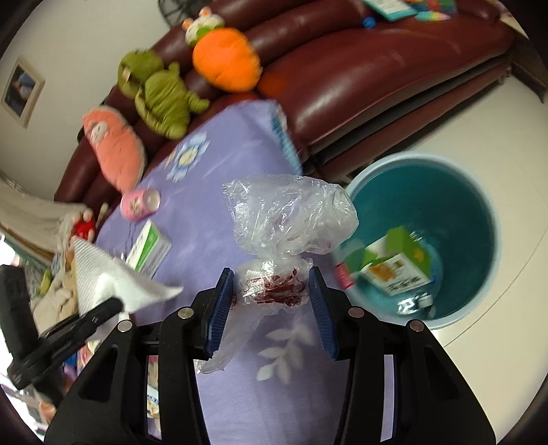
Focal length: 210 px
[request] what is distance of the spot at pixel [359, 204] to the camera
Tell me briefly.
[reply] The camera is separated from the spot at pixel [359, 204] by 0.286 m.
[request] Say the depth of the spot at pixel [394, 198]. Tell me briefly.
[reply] The depth of the spot at pixel [394, 198] is 0.291 m.
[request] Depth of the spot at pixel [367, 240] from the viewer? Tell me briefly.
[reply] Relative to the camera, the spot at pixel [367, 240] sits at a depth of 0.353 m.
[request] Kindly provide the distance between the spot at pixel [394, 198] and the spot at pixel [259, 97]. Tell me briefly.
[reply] distance from the spot at pixel [394, 198] to the spot at pixel [259, 97] is roughly 0.576 m
